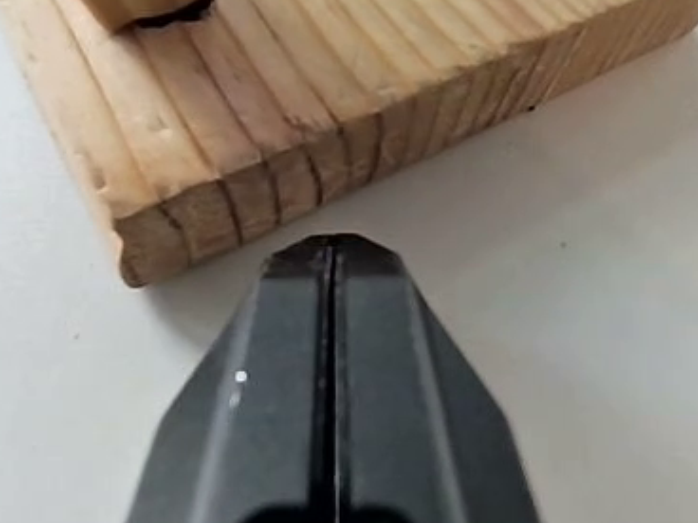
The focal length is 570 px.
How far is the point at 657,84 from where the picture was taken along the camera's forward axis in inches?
5.02

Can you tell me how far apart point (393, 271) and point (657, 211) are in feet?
0.21

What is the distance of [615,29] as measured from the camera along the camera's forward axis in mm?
115

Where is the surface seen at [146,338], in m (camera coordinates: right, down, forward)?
(-0.033, 0.012, 0.096)

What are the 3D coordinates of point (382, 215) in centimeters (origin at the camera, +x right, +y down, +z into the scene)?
(0.6, -0.9, 10.8)

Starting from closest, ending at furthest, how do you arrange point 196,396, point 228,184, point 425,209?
point 196,396
point 228,184
point 425,209

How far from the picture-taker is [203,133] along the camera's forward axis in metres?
0.09

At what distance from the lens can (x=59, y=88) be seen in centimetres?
8.8

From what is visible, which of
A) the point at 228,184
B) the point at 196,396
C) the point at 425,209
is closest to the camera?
the point at 196,396

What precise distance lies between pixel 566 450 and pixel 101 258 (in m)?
0.08

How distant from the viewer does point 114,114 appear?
8.7 cm

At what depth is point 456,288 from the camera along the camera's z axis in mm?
103

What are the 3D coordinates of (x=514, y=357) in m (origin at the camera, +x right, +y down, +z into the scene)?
(0.028, 0.016, 0.099)

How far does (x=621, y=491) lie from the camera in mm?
92

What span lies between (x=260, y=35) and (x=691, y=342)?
0.09 meters

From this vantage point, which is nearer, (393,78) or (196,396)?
(196,396)

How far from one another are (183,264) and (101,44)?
38 mm

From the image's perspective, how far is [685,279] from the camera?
107 millimetres

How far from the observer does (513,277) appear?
10.5 cm

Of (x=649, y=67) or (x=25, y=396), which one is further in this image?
(x=649, y=67)

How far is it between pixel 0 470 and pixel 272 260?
0.05 metres

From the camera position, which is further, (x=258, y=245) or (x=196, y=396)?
(x=258, y=245)

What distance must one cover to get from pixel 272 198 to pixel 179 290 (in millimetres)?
23
